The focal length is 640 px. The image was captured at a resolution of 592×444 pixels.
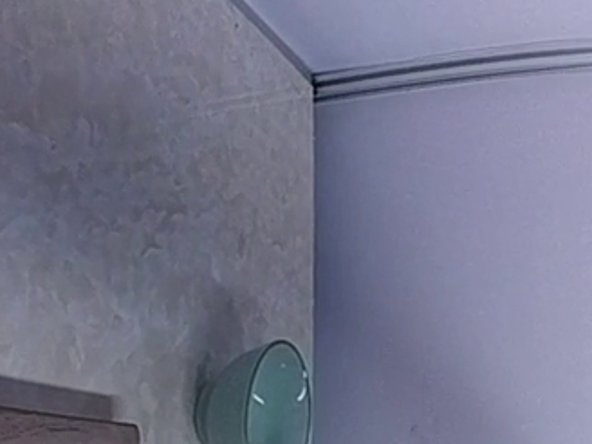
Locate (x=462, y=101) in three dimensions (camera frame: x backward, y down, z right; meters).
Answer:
(-0.796, -0.156, 0.214)

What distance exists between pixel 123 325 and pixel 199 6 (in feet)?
0.96

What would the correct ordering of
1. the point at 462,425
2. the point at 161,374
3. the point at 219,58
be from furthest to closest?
the point at 462,425 > the point at 219,58 > the point at 161,374

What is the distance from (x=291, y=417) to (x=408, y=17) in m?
0.45

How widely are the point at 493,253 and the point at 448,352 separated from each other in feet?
0.42

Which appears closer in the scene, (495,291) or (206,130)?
(206,130)

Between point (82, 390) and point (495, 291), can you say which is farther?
point (495, 291)

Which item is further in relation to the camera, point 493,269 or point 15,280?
point 493,269

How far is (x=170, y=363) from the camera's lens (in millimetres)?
449

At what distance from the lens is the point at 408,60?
0.80 metres

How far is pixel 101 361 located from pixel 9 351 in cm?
7.8

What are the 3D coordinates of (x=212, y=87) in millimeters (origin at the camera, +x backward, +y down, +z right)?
(-547, -118, -72)

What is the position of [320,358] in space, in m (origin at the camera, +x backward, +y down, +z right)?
(-0.794, 0.172, 0.032)

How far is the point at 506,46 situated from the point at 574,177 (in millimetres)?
181

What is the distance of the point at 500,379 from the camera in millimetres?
701

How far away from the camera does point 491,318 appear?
0.72 meters

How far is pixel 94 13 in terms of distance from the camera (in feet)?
1.32

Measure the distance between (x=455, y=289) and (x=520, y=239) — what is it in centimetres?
9.9

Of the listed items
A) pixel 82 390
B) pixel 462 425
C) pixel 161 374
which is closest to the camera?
pixel 82 390

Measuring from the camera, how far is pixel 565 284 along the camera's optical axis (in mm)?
696

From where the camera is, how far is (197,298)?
0.49m

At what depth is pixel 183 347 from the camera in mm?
468

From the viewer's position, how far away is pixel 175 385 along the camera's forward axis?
453mm
